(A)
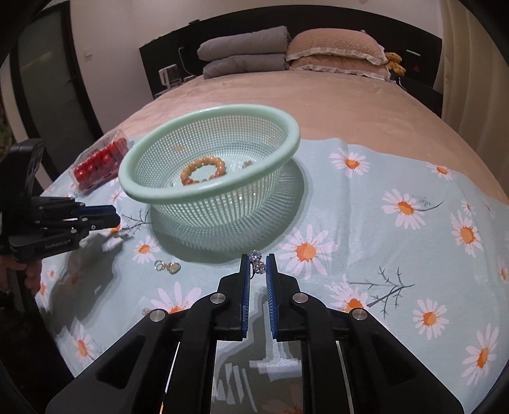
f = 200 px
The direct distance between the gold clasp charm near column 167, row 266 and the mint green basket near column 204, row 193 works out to 102 mm.
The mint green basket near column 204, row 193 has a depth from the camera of 135 mm.
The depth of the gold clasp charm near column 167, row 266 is 184 mm.
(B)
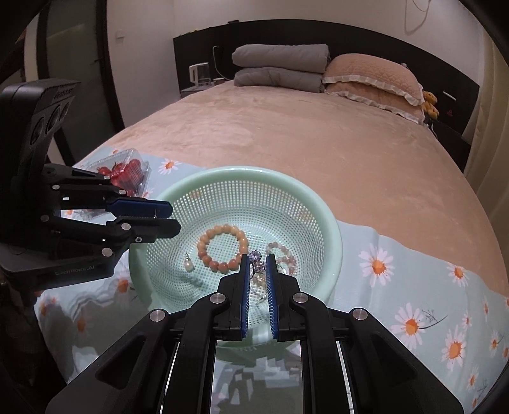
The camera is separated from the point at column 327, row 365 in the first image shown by 40 mm.
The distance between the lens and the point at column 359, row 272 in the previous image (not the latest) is 152 mm.
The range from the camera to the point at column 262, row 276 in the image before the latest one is 168 mm.
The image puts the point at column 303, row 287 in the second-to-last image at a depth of 155 mm.
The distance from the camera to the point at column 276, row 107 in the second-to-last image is 431 mm.
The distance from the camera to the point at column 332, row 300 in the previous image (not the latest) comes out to 141 mm.
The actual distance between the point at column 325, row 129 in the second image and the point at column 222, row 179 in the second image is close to 431 mm.
